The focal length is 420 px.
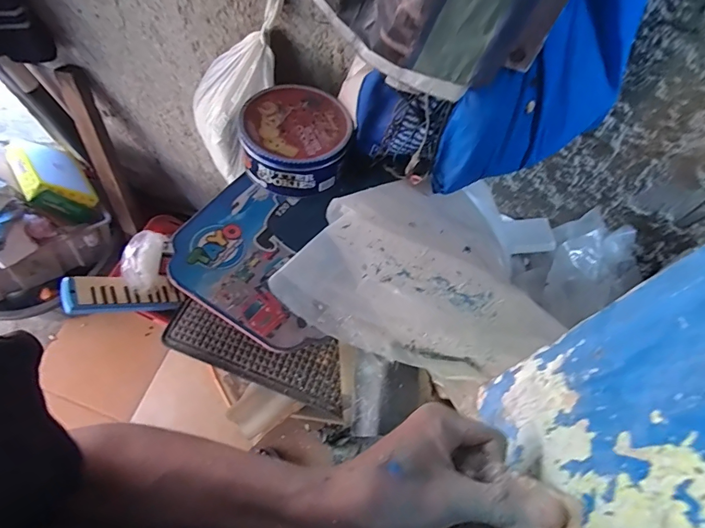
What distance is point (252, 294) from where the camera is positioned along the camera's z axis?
0.64 m

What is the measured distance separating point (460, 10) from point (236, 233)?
0.46 metres

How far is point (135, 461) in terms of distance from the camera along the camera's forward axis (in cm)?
28.1

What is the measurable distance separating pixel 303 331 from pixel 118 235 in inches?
43.34

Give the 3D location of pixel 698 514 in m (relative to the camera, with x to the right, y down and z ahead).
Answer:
(0.106, 0.077, 0.128)

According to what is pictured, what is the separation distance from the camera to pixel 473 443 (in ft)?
0.81

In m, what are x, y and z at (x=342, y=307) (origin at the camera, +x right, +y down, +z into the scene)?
(-0.011, 0.052, 0.495)

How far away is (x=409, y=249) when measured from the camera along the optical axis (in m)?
0.53

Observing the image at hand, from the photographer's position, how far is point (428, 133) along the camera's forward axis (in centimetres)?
63.4

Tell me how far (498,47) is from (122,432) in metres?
0.50

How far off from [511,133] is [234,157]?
1.822ft

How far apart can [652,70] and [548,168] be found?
25.0 centimetres

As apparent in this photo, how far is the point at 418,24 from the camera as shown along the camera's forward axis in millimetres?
421

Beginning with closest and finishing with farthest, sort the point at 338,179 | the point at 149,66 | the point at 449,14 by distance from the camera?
the point at 449,14, the point at 338,179, the point at 149,66

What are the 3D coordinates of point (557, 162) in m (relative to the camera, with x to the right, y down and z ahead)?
(0.401, -0.199, 0.817)

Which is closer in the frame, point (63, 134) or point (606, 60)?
point (606, 60)

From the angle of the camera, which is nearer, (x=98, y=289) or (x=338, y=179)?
(x=338, y=179)

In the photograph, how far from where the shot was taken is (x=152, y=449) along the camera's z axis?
29.1 cm

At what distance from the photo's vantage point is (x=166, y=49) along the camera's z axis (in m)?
0.94

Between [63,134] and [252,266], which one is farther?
[63,134]

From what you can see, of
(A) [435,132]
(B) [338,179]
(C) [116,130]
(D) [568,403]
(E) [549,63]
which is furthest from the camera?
(C) [116,130]

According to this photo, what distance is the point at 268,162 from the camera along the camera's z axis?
26.96 inches

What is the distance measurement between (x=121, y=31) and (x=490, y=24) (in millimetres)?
868
